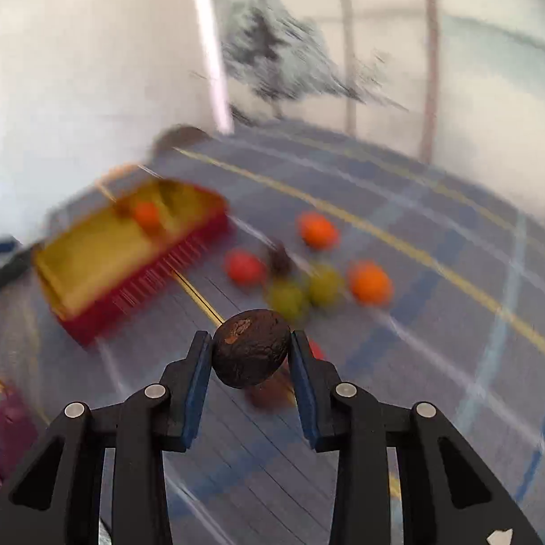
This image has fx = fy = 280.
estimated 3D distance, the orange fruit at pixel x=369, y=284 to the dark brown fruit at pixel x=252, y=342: 16.6 centimetres.
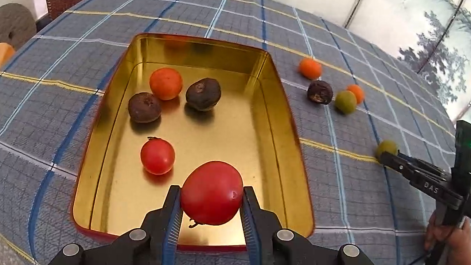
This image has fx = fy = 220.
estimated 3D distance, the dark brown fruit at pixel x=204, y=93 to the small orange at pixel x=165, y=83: 4.4 centimetres.
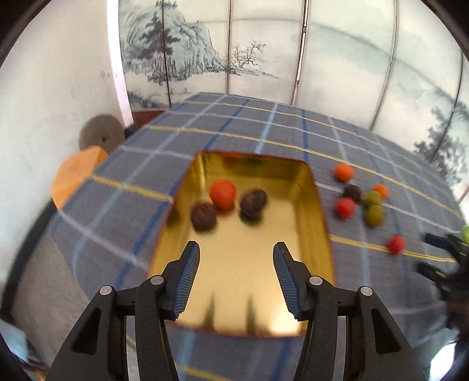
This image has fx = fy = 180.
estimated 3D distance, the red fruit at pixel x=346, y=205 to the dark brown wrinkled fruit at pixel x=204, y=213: 20.7 centimetres.
